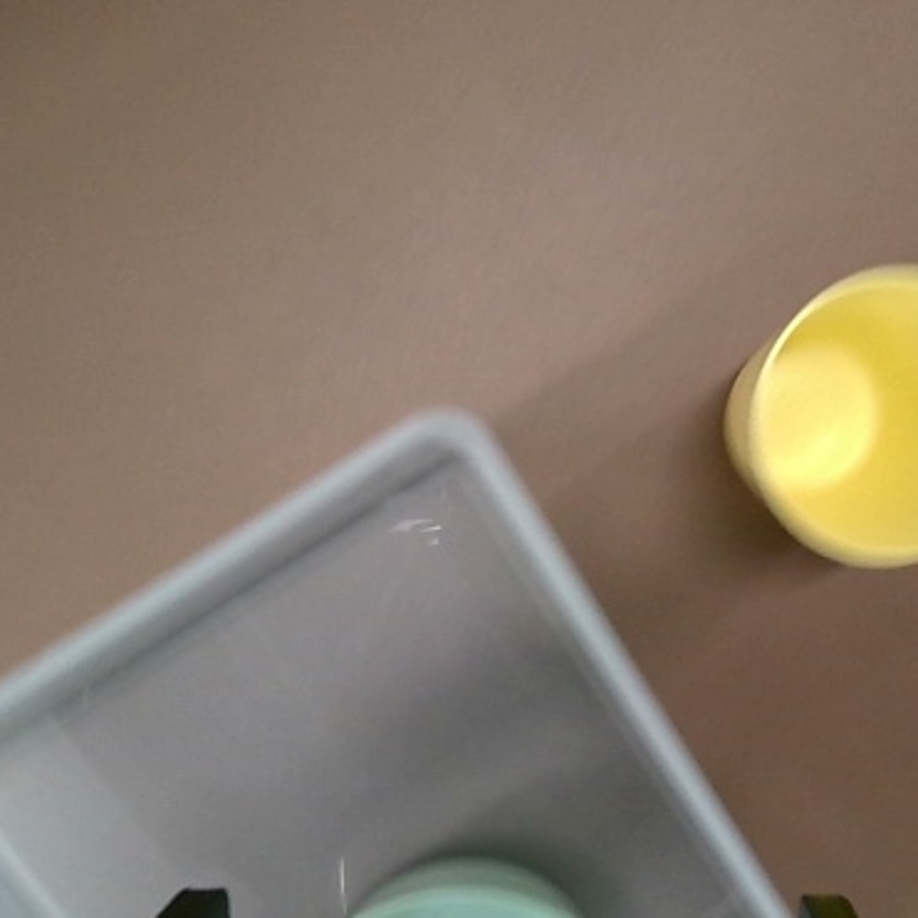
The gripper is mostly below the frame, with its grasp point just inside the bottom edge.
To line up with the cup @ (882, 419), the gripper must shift right.
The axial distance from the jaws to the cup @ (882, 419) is 0.177 metres.
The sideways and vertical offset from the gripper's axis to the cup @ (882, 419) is 0.115 metres right and 0.092 metres up.
